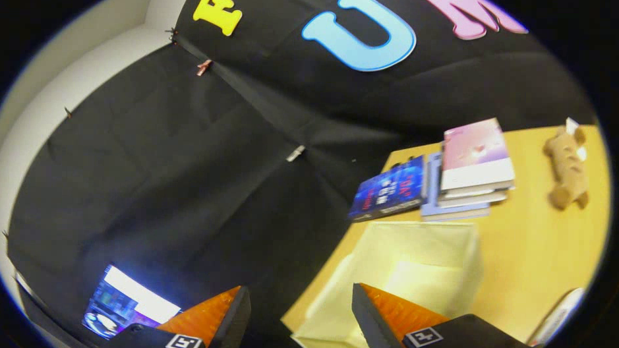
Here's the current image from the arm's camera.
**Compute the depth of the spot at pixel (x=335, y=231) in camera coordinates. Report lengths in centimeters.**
Its depth is about 115.2 cm.

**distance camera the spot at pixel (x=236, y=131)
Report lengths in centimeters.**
The depth is 104.0 cm.

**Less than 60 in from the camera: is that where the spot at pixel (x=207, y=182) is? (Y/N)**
Y

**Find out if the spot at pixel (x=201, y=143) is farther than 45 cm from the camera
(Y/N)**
Y

